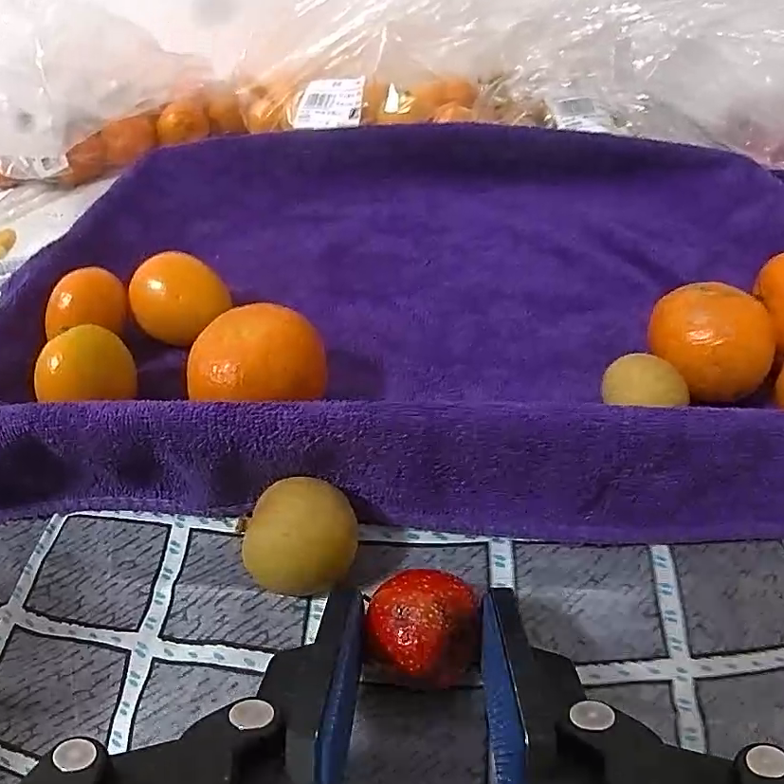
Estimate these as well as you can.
<question>Which direction, left or right in the image, do you nudge the yellow-green round fruit near <300, 533> to move it farther from the red strawberry near <420, 638>?</question>
<answer>Left</answer>
<question>Looking through the camera, which side of the small yellow fruit near <645, 383> does the red strawberry near <420, 638> not sit on, right or left?</question>
<answer>Right</answer>
<question>In standard image coordinates, where y grows downward, which of the small yellow fruit near <645, 383> or the yellow-green round fruit near <300, 533> has the smaller y value?</question>
<answer>The small yellow fruit</answer>
